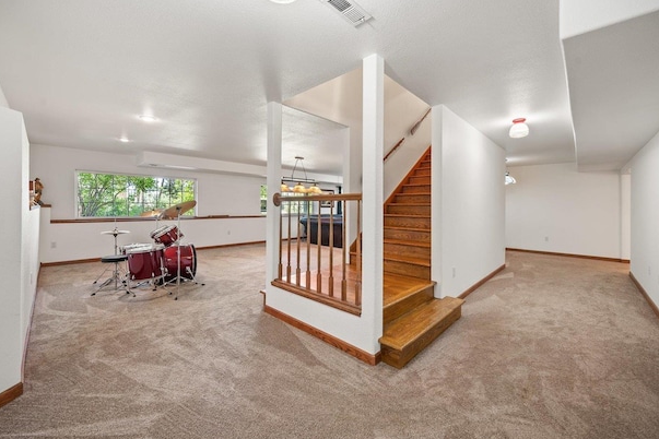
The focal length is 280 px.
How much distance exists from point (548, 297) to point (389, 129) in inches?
122

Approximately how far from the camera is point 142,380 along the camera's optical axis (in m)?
1.86

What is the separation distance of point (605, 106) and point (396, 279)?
2.29 meters

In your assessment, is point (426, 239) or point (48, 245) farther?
point (48, 245)

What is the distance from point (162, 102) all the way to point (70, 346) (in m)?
2.43

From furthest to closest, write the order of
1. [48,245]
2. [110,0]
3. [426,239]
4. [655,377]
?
[48,245], [426,239], [655,377], [110,0]

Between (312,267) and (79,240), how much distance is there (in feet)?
15.9

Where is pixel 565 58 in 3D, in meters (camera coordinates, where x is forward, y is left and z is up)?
(1.41, -1.20, 0.82)

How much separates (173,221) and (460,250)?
20.8ft

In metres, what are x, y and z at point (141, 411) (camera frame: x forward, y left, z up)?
(1.59, 1.06, -1.08)

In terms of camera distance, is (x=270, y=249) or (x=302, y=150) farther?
(x=302, y=150)

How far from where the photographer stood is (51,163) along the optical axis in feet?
17.2

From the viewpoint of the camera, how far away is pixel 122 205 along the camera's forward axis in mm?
6170

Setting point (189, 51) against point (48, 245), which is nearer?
point (189, 51)

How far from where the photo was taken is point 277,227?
2.99 m

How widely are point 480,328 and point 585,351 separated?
0.75 metres

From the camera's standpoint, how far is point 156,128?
402 cm

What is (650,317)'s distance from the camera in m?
2.94

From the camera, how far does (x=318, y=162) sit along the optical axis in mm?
7192

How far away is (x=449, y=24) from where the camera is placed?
1.62 meters

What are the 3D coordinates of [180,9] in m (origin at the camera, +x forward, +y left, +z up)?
(1.52, 0.82, 1.17)

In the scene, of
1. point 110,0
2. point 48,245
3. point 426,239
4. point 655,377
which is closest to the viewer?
point 110,0

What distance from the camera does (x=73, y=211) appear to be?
5.54 meters
